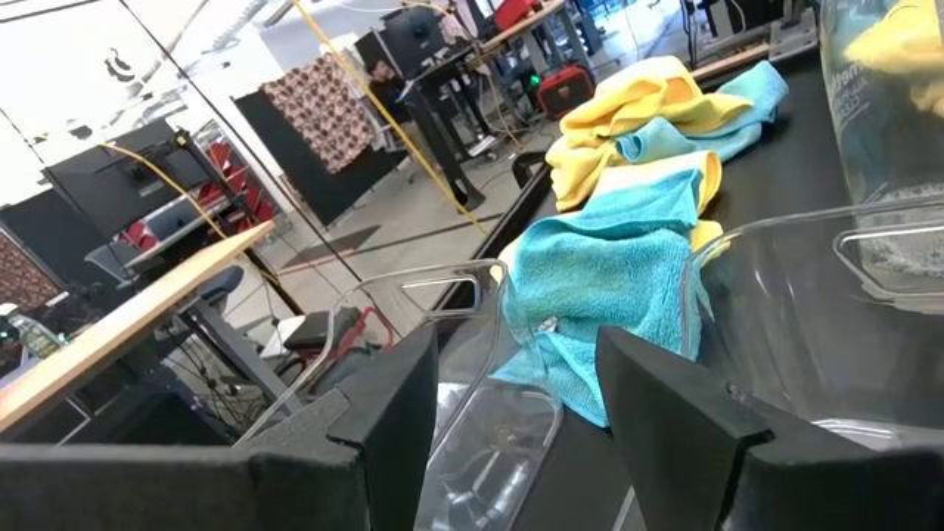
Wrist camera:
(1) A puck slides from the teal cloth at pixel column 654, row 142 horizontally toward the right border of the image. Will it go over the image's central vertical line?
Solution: No
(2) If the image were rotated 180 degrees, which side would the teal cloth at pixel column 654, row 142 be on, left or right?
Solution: Left
